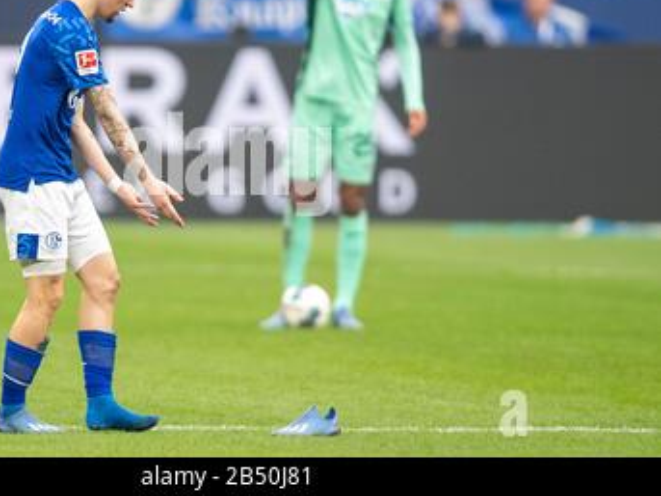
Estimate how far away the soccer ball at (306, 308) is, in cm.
1366.4
